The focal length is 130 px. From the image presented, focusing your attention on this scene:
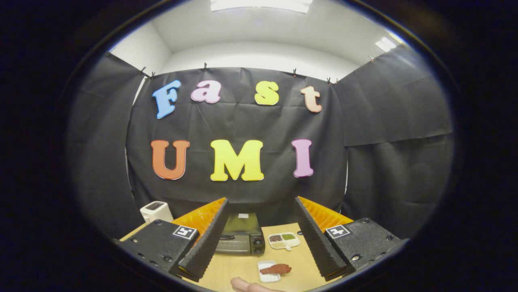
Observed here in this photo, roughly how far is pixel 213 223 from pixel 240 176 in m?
0.731

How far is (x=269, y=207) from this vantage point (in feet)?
2.583

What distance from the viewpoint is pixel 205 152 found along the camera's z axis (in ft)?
2.548

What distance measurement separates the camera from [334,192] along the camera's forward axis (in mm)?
853

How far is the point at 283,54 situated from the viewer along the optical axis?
1.024 meters

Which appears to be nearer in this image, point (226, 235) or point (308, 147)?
point (226, 235)

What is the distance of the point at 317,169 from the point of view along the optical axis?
0.877m

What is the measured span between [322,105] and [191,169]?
3.699ft

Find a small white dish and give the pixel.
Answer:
[268, 277]

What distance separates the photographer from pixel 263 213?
30.49 inches

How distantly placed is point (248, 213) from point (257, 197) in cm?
21.4

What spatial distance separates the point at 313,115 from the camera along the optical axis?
93.1cm

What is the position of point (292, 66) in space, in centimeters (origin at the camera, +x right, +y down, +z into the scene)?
(29.1, -90.2, 99.8)

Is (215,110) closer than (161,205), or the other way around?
(161,205)

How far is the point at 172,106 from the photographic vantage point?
75.1cm

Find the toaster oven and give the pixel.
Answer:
(242, 235)

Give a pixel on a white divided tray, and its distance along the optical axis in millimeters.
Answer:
[284, 240], 512 millimeters

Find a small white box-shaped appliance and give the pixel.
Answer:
(156, 211)

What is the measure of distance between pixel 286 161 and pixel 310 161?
6.96 inches

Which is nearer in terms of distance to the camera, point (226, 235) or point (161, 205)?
point (226, 235)

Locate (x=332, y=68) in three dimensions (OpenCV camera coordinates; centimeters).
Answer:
(83.2, -109.6, 109.6)

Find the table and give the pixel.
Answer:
[243, 267]
